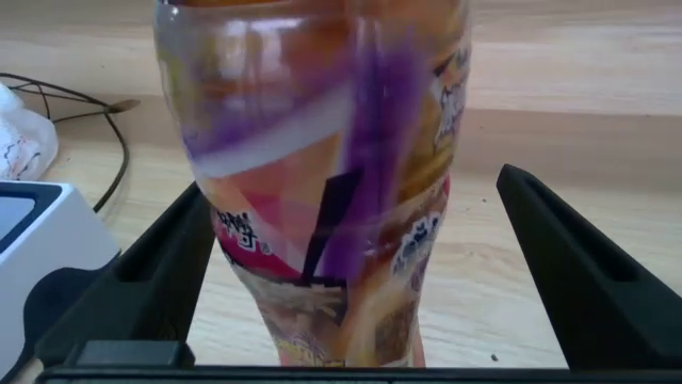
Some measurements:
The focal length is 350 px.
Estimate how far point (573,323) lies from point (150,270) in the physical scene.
10.0 centimetres

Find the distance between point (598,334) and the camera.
7.3 centimetres

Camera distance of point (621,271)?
7.6 centimetres

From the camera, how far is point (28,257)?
19.6 centimetres

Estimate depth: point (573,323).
8.1 centimetres

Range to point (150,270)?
8.1 centimetres

